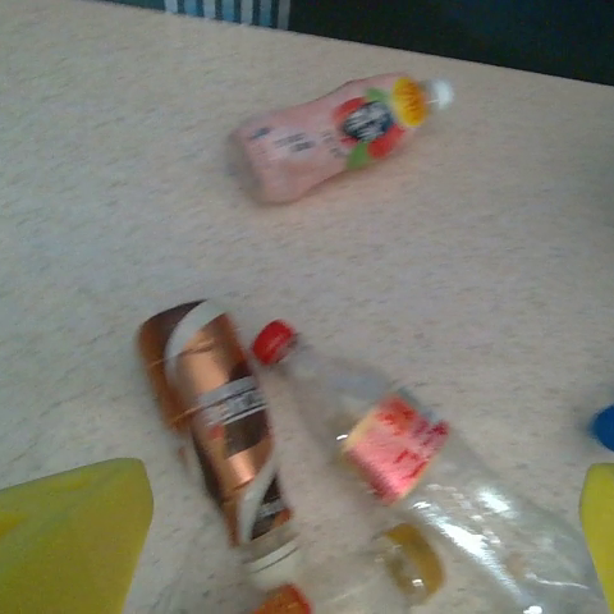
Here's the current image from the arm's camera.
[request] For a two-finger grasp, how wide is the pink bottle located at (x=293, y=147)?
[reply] 6.3 centimetres
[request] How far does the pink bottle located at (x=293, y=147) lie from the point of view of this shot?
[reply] Roughly 37.5 centimetres.
